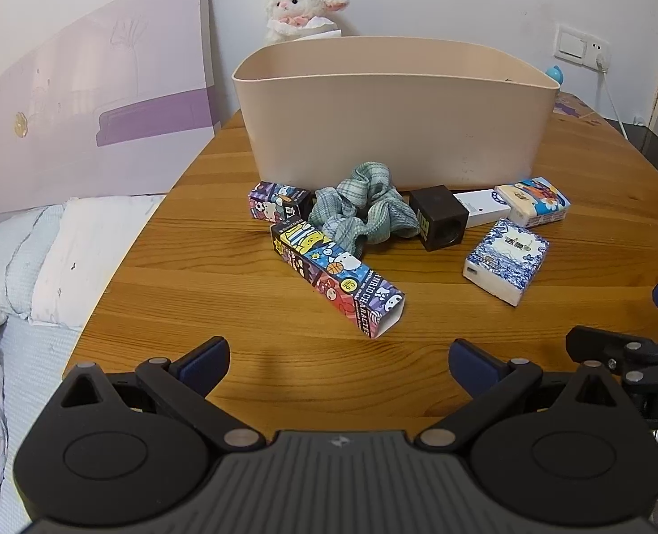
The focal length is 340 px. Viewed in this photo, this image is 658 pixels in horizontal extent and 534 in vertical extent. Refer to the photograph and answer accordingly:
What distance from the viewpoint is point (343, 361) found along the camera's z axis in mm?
194

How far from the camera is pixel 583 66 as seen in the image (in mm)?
524

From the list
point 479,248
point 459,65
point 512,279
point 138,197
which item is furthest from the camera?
point 138,197

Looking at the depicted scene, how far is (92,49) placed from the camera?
21.54 inches

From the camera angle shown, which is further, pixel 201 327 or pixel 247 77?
pixel 247 77

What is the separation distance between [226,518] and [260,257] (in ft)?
0.747

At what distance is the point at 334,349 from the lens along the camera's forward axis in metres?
0.201

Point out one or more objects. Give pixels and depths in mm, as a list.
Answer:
- dark brown cube [439, 224]: 231 mm
- long cartoon carton [338, 275]: 210 mm
- lilac headboard [94, 89]: 612 mm
- small cartoon box [277, 200]: 270 mm
- white pillow [85, 246]: 721 mm
- beige oval bin [394, 116]: 231 mm

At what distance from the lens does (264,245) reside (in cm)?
26.8

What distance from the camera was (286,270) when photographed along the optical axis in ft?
0.815

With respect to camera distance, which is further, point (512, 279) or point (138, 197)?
point (138, 197)

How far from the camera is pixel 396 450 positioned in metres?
0.057

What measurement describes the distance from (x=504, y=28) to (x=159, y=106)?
803 mm

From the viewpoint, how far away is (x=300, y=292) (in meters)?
0.233

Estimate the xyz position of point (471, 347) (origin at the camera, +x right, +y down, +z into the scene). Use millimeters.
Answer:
(57, 33, 124)

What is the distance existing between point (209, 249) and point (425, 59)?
1.142ft

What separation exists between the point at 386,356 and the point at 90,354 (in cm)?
21.8

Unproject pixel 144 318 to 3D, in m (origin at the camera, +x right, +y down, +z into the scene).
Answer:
(-0.140, 0.040, 0.224)
